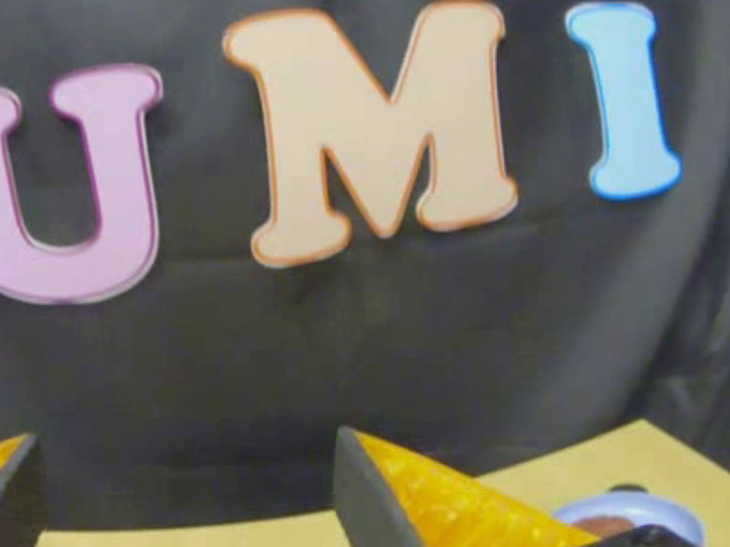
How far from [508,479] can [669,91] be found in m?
0.69

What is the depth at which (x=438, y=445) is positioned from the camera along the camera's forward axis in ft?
2.65

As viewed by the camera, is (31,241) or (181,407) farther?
(181,407)

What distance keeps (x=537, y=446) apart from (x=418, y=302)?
0.36 m

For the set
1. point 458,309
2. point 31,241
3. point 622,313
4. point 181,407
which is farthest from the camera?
point 622,313

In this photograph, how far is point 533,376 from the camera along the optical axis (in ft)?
2.72

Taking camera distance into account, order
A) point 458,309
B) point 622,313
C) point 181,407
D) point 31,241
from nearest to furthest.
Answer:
point 31,241 → point 181,407 → point 458,309 → point 622,313

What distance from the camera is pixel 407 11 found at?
65.6cm

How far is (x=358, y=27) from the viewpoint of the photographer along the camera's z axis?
2.102 feet

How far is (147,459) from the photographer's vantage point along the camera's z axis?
2.262 feet

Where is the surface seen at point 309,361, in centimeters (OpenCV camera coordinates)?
(-6.4, 12.4, 71.8)

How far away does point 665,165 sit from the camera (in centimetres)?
84.0

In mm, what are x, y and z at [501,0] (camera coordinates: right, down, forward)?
(204, -399, 698)

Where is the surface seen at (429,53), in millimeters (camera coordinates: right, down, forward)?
(90, -299, 673)

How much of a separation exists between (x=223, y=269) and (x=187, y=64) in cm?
27.0

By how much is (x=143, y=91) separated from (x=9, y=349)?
38.4cm

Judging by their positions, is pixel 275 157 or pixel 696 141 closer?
pixel 275 157

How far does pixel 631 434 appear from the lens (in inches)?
31.63

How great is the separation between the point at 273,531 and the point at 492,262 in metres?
0.46

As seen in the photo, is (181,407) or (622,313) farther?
(622,313)

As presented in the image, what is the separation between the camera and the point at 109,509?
0.69 meters

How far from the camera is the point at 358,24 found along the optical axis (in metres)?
0.64

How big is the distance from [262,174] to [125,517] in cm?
55.7
